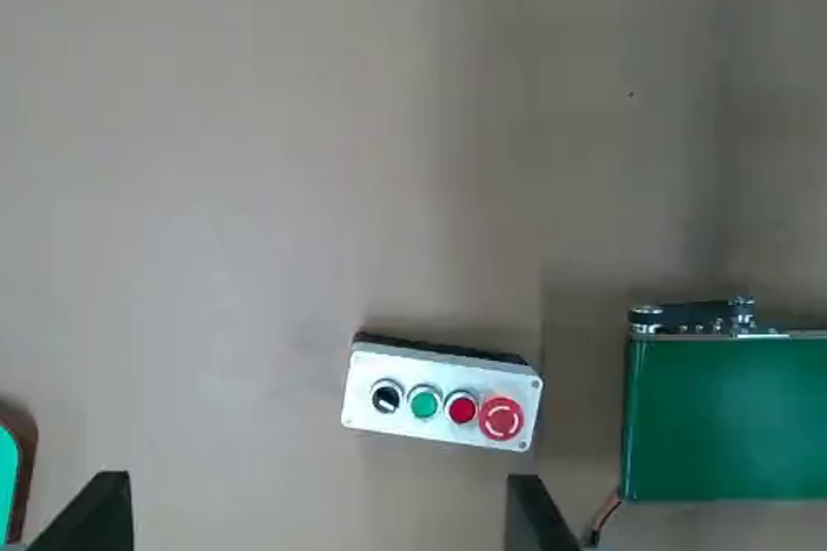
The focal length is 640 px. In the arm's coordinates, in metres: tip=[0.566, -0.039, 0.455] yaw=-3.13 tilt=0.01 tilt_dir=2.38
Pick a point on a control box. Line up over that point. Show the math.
Control box: pixel (422, 391)
Going straight down, the gripper lands at: (352, 266)
Gap right in the image ≈ 0.060 m
Gap up in the image ≈ -0.100 m
Image right, in the arm's axes = (cos(yaw), sin(yaw)) = (cos(-3.13), sin(-3.13)) = (-1.000, -0.012)
Image up, in the arm's axes = (-sin(yaw), cos(yaw)) = (0.012, -1.000)
Move = gap right * image right + gap up * image up = 0.060 * (-1.000, -0.012) + (-0.100) * (0.012, -1.000) = (-0.061, 0.099) m
Target = tip + move = (0.566, -0.039) + (-0.061, 0.099) = (0.505, 0.060) m
Length of the move = sqrt((-0.061)^2 + 0.099^2) = 0.116 m
Lined up to begin with (within 0.02 m)? 0.116 >= 0.02, so no
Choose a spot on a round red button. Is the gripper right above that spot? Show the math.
Round red button: pixel (502, 417)
Going straight down, the gripper lands at: (352, 266)
Gap right in the image ≈ 0.128 m
Gap up in the image ≈ -0.119 m
Image right, in the arm's axes = (cos(yaw), sin(yaw)) = (cos(-3.13), sin(-3.13)) = (-1.000, -0.012)
Image up, in the arm's axes = (-sin(yaw), cos(yaw)) = (0.012, -1.000)
Move = gap right * image right + gap up * image up = 0.128 * (-1.000, -0.012) + (-0.119) * (0.012, -1.000) = (-0.129, 0.117) m
Target = tip + move = (0.566, -0.039) + (-0.129, 0.117) = (0.437, 0.078) m
Length of the move = sqrt((-0.129)^2 + 0.117^2) = 0.174 m
Lined up (within 0.02 m)? 0.174 >= 0.02, so no
